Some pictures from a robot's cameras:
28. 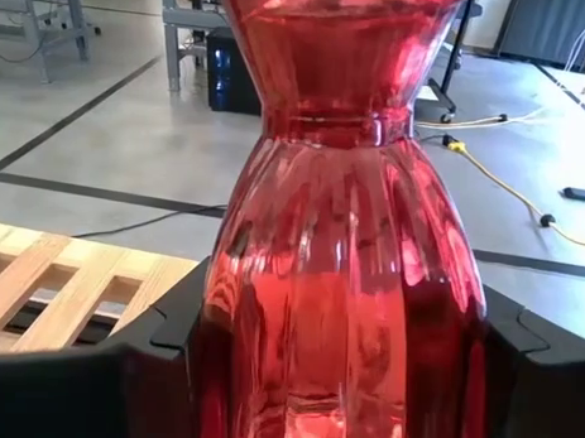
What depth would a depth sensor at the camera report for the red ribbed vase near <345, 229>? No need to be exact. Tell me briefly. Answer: About 7 cm.
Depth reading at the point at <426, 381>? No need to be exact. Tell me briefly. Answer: About 7 cm from the camera.
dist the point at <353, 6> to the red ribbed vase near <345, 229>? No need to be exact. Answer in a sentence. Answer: I'd say 4 cm.
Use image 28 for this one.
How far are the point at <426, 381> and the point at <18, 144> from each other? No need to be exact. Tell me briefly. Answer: About 266 cm, straight-line.
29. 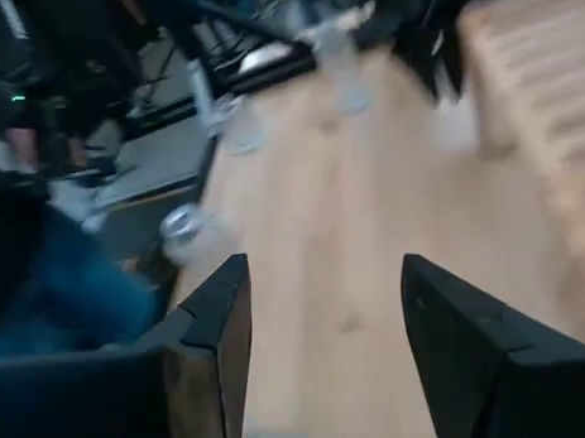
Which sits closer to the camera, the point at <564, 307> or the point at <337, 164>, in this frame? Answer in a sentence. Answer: The nearer one is the point at <564, 307>.
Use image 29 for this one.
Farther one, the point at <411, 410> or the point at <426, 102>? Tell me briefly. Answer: The point at <426, 102>, by depth.
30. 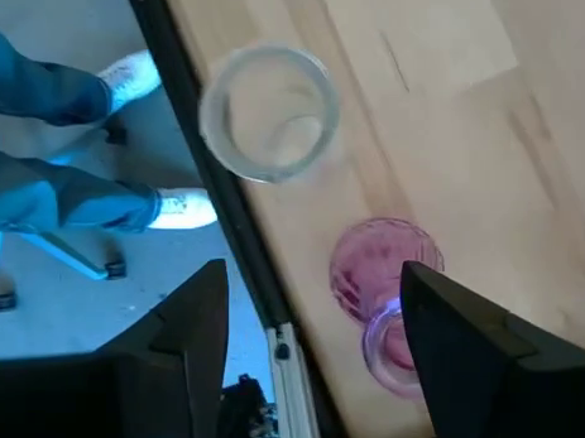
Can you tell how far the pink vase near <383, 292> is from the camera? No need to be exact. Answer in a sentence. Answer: The pink vase near <383, 292> sits about 27 cm away.
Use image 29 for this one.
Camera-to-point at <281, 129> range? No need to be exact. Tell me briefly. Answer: About 70 cm from the camera.
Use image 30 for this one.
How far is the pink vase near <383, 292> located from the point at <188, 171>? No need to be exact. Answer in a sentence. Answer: The distance is about 98 cm.
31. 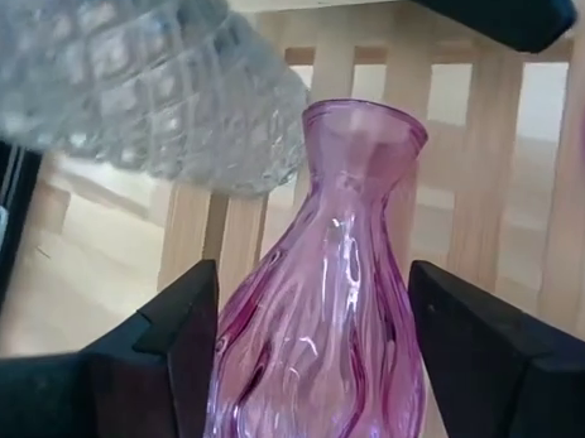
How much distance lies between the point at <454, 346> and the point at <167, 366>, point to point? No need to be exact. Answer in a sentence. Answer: The distance is about 5 cm.
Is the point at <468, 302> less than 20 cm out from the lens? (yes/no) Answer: Yes.
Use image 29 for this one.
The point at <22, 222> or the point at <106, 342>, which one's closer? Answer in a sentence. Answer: The nearer one is the point at <22, 222>.
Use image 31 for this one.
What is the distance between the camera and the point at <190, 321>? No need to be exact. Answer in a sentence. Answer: The camera is 7 cm from the point at <190, 321>.
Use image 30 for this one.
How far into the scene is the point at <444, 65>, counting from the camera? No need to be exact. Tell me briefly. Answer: 26 cm, roughly.
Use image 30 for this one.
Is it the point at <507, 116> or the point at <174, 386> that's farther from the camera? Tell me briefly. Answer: Probably the point at <507, 116>.
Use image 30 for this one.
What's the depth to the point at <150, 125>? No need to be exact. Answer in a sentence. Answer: I'd say 117 cm.
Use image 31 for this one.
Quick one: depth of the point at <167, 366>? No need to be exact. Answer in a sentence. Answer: The camera is 6 cm from the point at <167, 366>.
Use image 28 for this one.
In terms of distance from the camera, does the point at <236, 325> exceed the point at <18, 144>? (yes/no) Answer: No.
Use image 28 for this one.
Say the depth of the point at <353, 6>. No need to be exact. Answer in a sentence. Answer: The depth is 6 cm.
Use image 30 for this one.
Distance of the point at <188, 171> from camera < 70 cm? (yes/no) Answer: No.
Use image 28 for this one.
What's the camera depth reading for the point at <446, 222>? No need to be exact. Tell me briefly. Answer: About 7 cm.
